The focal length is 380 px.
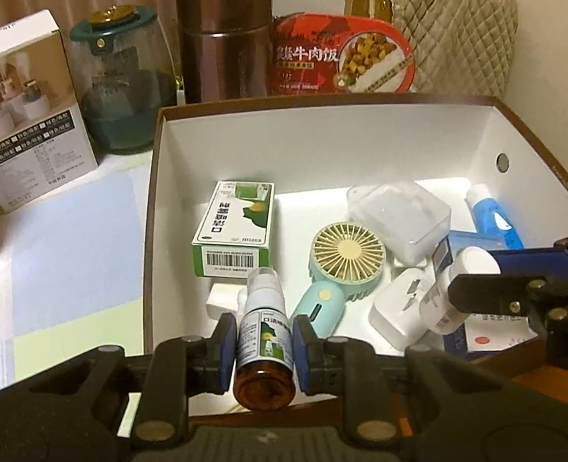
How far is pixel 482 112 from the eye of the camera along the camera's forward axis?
34.9 centimetres

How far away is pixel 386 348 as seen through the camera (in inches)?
11.19

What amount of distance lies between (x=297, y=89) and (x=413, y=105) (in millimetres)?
202

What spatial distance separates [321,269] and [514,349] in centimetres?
16.4

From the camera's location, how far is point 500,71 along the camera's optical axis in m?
0.701

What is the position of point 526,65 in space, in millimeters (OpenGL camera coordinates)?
(597, 400, -721)

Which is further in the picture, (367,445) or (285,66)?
(285,66)

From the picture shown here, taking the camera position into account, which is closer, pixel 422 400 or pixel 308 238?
pixel 422 400

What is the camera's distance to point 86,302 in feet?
0.982

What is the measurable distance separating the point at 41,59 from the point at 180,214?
8.30 inches

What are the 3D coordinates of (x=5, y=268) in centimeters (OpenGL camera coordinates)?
(-28.6, -3.9, -31.2)

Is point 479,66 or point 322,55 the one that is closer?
point 322,55

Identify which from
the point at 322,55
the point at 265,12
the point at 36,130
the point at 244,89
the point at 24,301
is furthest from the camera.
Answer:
the point at 322,55

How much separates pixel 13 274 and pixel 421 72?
676mm

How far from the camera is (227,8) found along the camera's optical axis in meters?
0.342

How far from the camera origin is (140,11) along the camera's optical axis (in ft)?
1.164

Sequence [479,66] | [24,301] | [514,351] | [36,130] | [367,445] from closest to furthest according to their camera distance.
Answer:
[367,445] → [514,351] → [24,301] → [36,130] → [479,66]

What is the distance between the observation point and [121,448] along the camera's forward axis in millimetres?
53

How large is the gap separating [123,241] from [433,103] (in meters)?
0.330

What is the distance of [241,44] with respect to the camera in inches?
14.85

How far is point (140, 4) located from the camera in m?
1.055

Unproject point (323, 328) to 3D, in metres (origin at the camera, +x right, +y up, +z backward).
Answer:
(0.029, -0.070, -0.267)

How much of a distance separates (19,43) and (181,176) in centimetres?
21.6
